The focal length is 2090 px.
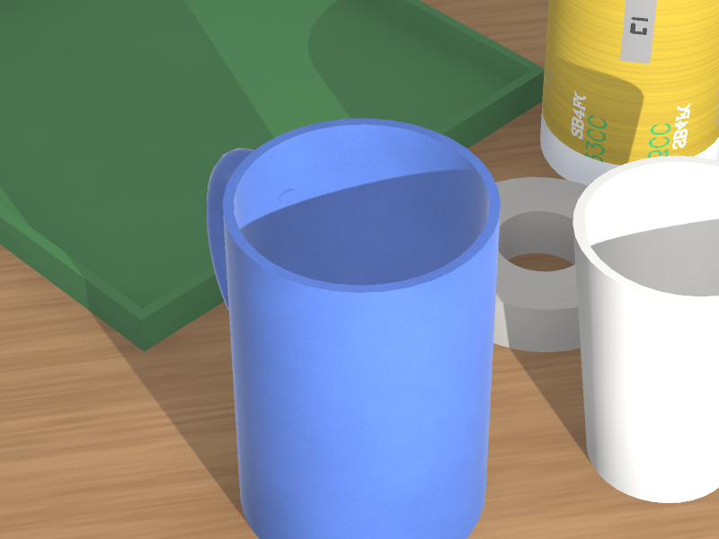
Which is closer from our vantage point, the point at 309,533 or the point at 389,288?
the point at 389,288

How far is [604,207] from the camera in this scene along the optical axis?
0.622 metres

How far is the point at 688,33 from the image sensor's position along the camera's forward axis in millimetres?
711

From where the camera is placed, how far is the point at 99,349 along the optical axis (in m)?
0.697

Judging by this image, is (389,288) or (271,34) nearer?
(389,288)

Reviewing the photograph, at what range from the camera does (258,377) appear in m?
0.584

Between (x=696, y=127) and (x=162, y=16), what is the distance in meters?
0.228

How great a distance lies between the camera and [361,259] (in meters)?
0.635

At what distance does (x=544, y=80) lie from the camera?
764mm

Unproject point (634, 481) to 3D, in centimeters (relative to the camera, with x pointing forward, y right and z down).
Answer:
(64.0, 8.4, 6.5)

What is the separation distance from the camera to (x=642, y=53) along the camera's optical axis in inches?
28.13

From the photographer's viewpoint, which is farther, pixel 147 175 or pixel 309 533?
pixel 147 175

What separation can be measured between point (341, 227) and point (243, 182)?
0.050 metres

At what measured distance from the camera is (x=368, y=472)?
590 millimetres

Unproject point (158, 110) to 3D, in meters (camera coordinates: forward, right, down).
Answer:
(0.794, -0.076, -0.061)

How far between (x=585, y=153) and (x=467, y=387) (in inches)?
7.31

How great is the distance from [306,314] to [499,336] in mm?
153
